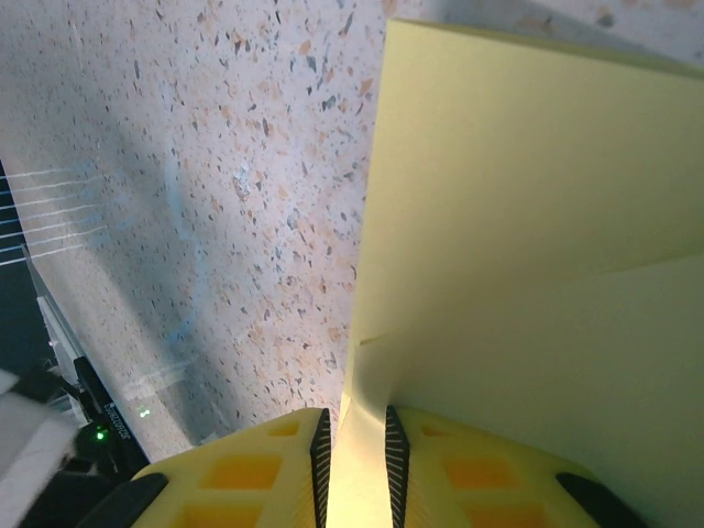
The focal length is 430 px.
**How do point x=398, y=263 and point x=628, y=240 compare, which is closer to the camera?**
Closer: point x=628, y=240

**Quick one: how much further out is point x=318, y=79 than the layered paper located at x=528, y=220?**
That's about 25 millimeters.

**Looking at this photo, what's the depth of point x=167, y=55?**
I'd say 120 millimeters.

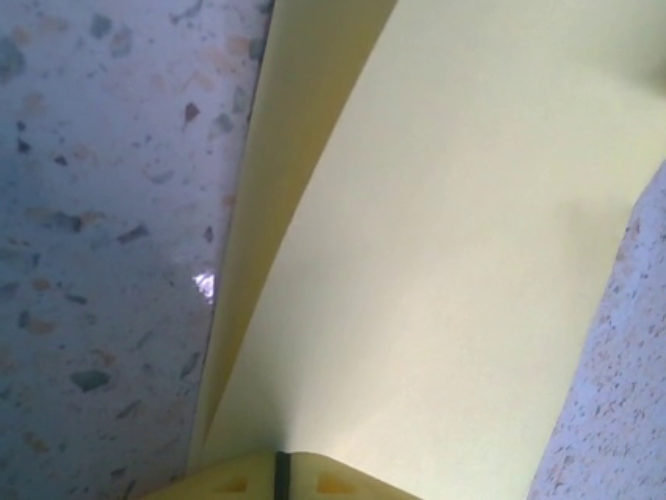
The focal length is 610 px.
**How do point x=611, y=416 and the little raised located at x=463, y=199 compare, which is closer to the camera?**
Closer: the little raised located at x=463, y=199

**Quick one: how much further out is point x=600, y=336 than point x=201, y=356?**
That's about 80 millimeters.

**Looking at this photo, what's the depth of point x=207, y=489?**
I'd say 75 millimeters.

